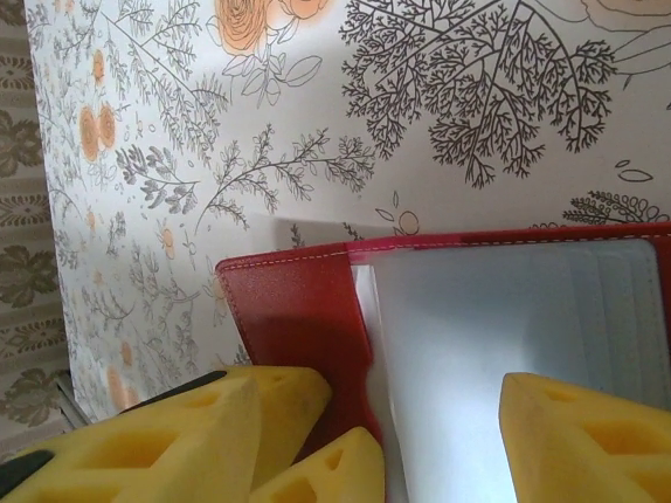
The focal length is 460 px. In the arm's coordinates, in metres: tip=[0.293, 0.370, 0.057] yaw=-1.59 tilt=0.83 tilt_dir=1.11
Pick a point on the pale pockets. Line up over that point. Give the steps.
Pale pockets: pixel (512, 316)
Where the gripper would land: (457, 355)
Gap right in the image ≈ 0.014 m
Gap up in the image ≈ 0.013 m
Image right, in the arm's axes = (cos(yaw), sin(yaw)) = (cos(-1.59), sin(-1.59)) = (-0.019, -1.000)
Image up, in the arm's axes = (-sin(yaw), cos(yaw)) = (1.000, -0.019)
Move = gap right × image right + gap up × image up = 0.014 × (-0.019, -1.000) + 0.013 × (1.000, -0.019) = (0.013, -0.014) m
Target = tip + move = (0.293, 0.370) + (0.013, -0.014) = (0.306, 0.356) m
Distance to move = √(0.013² + (-0.014)²) = 0.019 m
Lined up before the move (within 0.02 m)? 0.019 < 0.02, so yes
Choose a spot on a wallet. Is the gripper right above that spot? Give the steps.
Wallet: pixel (302, 304)
Where the gripper would land: (457, 355)
Gap right in the image ≈ -0.066 m
Gap up in the image ≈ 0.000 m
Image right, in the arm's axes = (cos(yaw), sin(yaw)) = (cos(-1.59), sin(-1.59)) = (-0.019, -1.000)
Image up, in the arm's axes = (-sin(yaw), cos(yaw)) = (1.000, -0.019)
Move = gap right × image right + gap up × image up = -0.066 × (-0.019, -1.000) + 0.000 × (1.000, -0.019) = (0.001, 0.066) m
Target = tip + move = (0.293, 0.370) + (0.001, 0.066) = (0.294, 0.436) m
Distance to move = √(0.001² + 0.066²) = 0.066 m
Lined up (within 0.02 m)? 0.066 ≥ 0.02, so no
